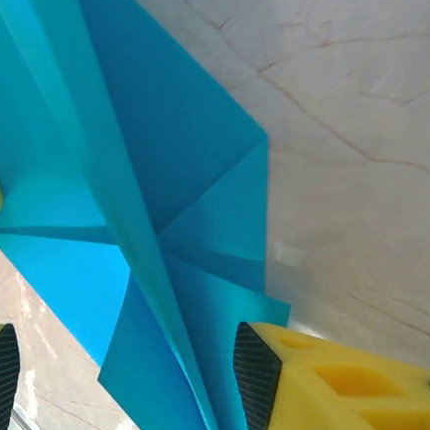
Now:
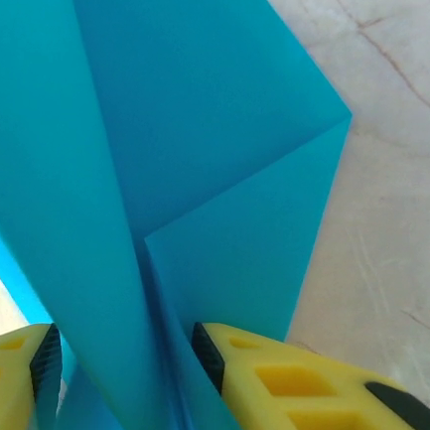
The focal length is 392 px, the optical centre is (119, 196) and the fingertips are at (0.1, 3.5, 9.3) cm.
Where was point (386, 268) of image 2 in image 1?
[322, 255]
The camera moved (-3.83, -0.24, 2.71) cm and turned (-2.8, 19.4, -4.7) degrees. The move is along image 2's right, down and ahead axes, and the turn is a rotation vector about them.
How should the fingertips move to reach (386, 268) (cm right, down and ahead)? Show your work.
In image 1: (322, 255)
Lens distortion: small
Without the rotation = (322, 255) rotated by (2.8, -19.4, 4.7) degrees = (169, 240)
Shift in x = 169 - 386 = -217 px
Pixels from centre = 169 - 119 = 50 px
Depth = (focal length * move right - pixels from centre * move ahead) / shift = (392 * (-3.83) - 50 * 2.71) / (-217) = (-1501.36 - 135.5) / (-217) = -1636.86 / (-217) = 7.5 cm
Right of the camera = (x - centre x) * depth / focal length = (386 - 119) * 7.5 / 392 = 5.1 cm
Down from the camera = (y - centre y) * depth / focal length = (268 - 196) * 7.5 / 392 = 1.4 cm
Offset = (right, down, depth) - fingertips = (5.1, 1.4, 7.5) - (0.1, 3.5, 9.3) = (5.0, -2.1, -1.8) cm
Is that point where the fingertips would close? no
